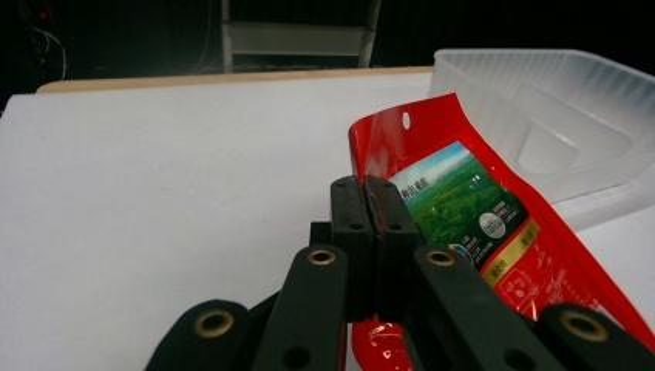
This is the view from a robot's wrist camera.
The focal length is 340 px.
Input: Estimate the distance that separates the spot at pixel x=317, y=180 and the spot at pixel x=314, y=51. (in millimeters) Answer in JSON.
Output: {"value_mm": 1690}
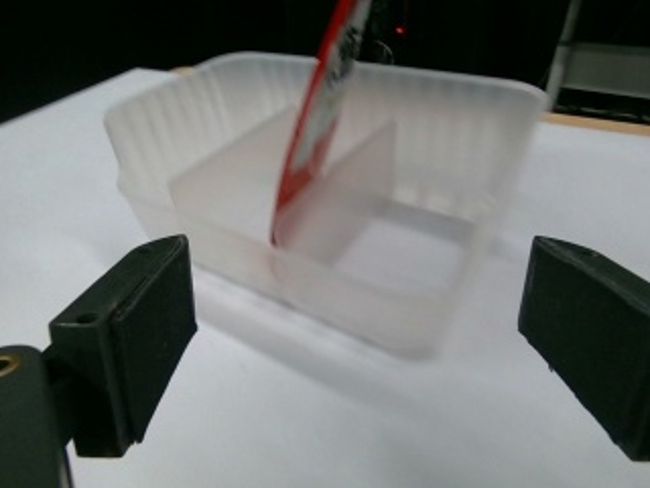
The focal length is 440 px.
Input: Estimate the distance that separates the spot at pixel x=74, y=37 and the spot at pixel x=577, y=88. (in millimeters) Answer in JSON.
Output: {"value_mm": 1542}
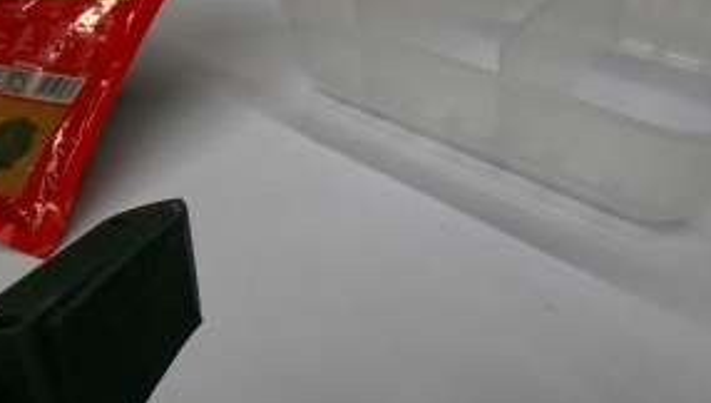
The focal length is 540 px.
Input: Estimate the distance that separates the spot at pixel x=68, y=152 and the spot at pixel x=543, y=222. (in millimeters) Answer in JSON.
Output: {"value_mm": 212}
